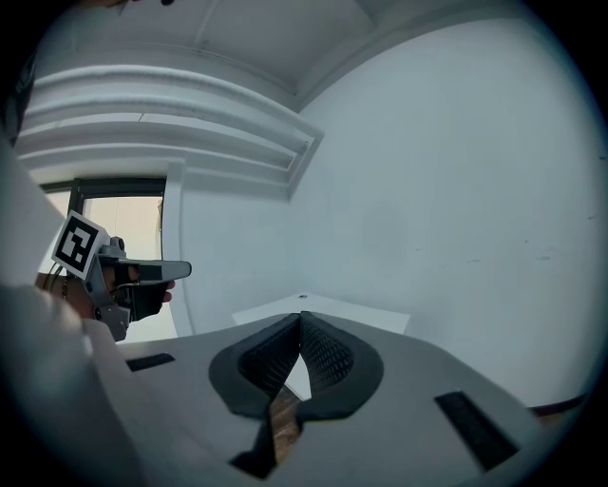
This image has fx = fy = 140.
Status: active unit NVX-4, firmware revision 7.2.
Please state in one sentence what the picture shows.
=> The picture shows a wide-angle view over a gripper with dark, textured fingers, facing plain white walls, with a second hand-held device bearing a black-and-white marker at the left.
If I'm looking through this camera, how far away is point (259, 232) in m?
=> 1.164 metres
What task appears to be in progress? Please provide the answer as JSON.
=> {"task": "unclear", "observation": "a gripper faces a pale surface while a second marked device is held at the left"}
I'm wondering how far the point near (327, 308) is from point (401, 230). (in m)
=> 0.597 metres
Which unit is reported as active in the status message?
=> NVX-4
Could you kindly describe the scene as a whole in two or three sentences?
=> A grey gripper with black, ridged fingers occupies the lower part of a fisheye view of a white-walled room. On the left, a hand holds another device with a square black-and-white marker, in front of a dark-framed opening that admits light. A thick white moulding runs along the upper part of the wall, and a pale, flat surface lies beyond the gripper's fingertips.
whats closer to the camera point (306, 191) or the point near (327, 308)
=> the point near (327, 308)
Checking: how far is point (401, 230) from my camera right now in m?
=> 0.661 metres
